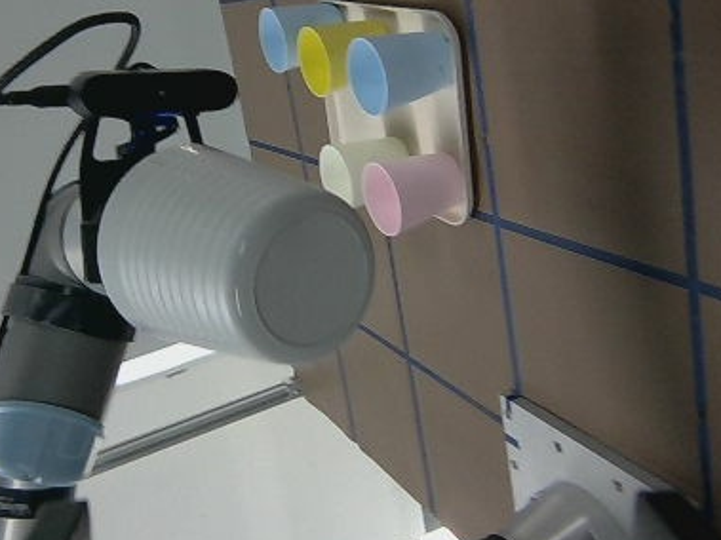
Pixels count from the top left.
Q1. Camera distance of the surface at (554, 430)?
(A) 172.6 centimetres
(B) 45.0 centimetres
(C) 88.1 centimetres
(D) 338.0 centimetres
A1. (C) 88.1 centimetres

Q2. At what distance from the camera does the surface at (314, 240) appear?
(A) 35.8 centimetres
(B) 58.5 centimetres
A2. (A) 35.8 centimetres

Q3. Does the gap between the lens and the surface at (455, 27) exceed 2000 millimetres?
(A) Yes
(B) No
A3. (B) No

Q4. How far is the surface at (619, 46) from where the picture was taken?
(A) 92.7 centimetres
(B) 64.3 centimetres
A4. (B) 64.3 centimetres

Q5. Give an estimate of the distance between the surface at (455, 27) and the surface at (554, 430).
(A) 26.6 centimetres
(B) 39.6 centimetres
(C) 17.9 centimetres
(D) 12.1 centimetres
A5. (B) 39.6 centimetres

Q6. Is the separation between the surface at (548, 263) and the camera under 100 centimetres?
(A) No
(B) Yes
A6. (B) Yes

